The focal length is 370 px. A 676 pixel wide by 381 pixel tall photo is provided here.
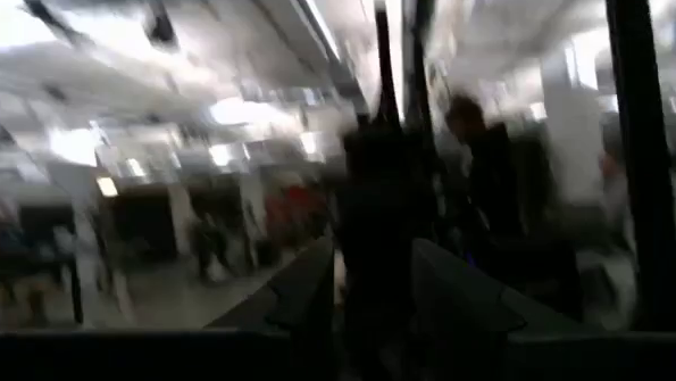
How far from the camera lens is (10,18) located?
2.535 meters

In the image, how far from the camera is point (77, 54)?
10.462 feet

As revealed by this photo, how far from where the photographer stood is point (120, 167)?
412.6 cm

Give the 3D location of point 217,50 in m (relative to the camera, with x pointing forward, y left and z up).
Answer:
(3.779, 1.227, 1.426)

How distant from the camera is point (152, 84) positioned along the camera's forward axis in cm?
404.0

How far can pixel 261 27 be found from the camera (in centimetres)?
356.0

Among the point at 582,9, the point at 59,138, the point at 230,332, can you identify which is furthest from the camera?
the point at 59,138

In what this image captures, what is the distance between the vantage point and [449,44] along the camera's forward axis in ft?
12.295

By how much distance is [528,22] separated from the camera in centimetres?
358.9

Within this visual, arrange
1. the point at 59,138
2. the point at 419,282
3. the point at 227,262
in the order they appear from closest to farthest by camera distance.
1. the point at 419,282
2. the point at 59,138
3. the point at 227,262

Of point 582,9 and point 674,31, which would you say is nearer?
point 674,31

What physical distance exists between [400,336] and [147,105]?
461.8cm

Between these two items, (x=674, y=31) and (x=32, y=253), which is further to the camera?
(x=32, y=253)

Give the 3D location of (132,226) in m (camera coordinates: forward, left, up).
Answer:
(4.152, 2.302, -0.407)

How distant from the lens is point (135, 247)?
4.170 metres

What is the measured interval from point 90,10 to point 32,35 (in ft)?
1.797

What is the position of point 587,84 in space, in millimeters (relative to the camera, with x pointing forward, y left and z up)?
(3159, -2199, 930)

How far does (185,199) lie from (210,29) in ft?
6.427

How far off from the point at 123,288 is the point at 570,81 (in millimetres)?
4987

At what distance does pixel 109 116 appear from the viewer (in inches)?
162.52

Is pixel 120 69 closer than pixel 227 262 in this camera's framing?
Yes

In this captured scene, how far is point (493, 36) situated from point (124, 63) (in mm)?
3664

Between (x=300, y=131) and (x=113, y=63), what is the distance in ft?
6.696
